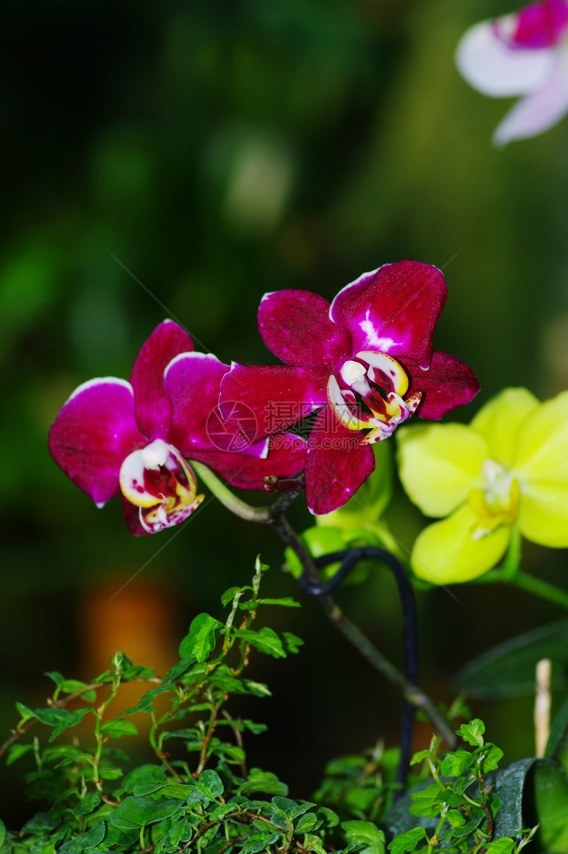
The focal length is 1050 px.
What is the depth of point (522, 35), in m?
0.361
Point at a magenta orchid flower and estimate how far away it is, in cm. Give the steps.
Pixel: (347, 371)
Edge pixels: (250, 441), (445, 292)
Apparent size = √((445 - 250)² + (441 - 292)²) = 245 px
Real size ≈ 8.9 cm
Depth = focal length · real size / apparent size = 1050 · 8.9 / 245 = 38.1 cm
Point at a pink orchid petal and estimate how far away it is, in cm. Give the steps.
Pixel: (96, 436)
Edge pixels: (87, 493), (106, 377)
Apparent size = √((106 - 87)² + (493 - 377)²) = 118 px
Real size ≈ 4.7 cm
Depth = focal length · real size / apparent size = 1050 · 4.7 / 118 = 41.8 cm
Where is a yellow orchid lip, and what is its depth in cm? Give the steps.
Pixel: (159, 485)
Edge pixels: (143, 447), (174, 525)
Apparent size = √((174 - 143)² + (525 - 447)²) = 84 px
Real size ≈ 3.2 cm
Depth = focal length · real size / apparent size = 1050 · 3.2 / 84 = 40.0 cm
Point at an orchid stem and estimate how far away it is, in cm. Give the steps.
Pixel: (364, 641)
Edge pixels: (271, 523), (454, 749)
Apparent size = √((454 - 271)² + (749 - 523)²) = 291 px
Real size ≈ 11.8 cm
Depth = focal length · real size / apparent size = 1050 · 11.8 / 291 = 42.6 cm
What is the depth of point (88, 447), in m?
0.418
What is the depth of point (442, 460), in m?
0.484
